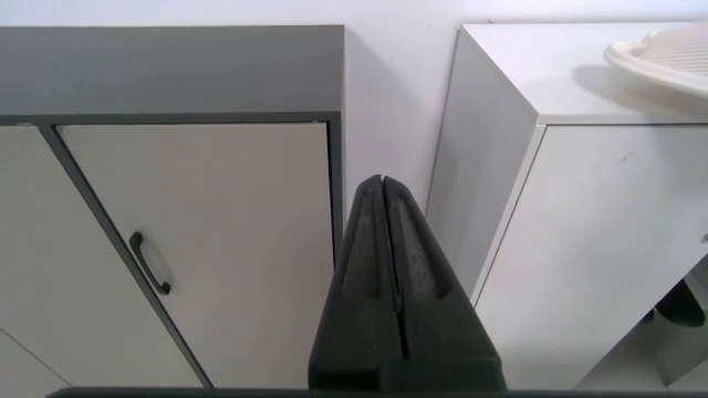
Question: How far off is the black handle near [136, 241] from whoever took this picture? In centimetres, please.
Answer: 40.4 cm or so.

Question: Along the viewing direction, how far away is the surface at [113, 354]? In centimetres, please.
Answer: About 58.7 cm from the camera.

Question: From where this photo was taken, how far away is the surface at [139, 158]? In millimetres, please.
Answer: 341 mm, roughly.

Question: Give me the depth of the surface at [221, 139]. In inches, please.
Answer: Roughly 13.1 in from the viewpoint.

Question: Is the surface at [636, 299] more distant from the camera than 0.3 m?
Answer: yep

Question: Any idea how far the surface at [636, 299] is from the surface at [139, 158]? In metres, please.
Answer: About 0.656 m.

